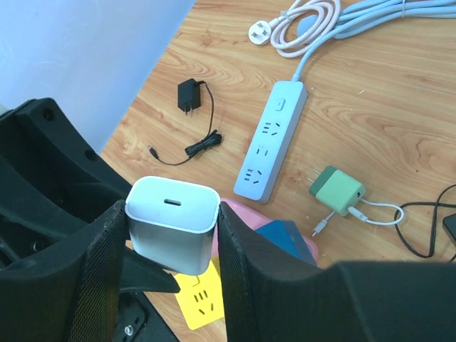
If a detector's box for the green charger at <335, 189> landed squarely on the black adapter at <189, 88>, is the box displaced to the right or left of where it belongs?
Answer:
left
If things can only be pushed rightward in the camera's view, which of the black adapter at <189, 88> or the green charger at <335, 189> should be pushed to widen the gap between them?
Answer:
the green charger
